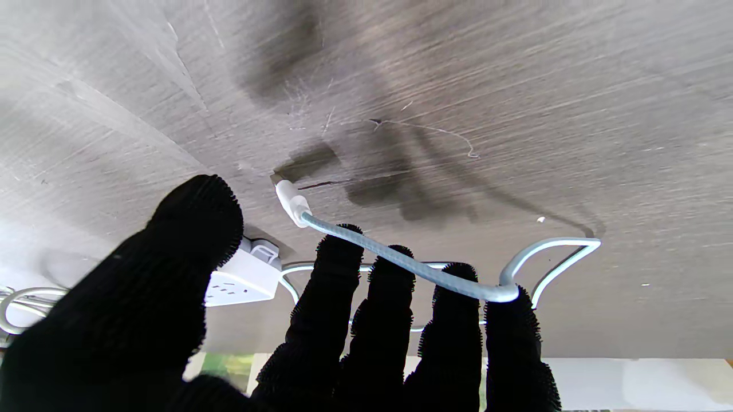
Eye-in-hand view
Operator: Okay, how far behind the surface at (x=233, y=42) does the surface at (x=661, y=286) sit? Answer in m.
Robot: Around 0.124 m, I think.
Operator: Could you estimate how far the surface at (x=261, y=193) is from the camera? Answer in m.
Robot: About 0.162 m from the camera.
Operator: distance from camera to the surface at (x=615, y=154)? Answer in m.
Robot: That's 0.116 m.
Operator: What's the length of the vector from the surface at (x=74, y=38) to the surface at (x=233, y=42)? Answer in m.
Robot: Looks like 0.051 m.
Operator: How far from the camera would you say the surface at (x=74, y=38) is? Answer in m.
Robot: Close to 0.095 m.
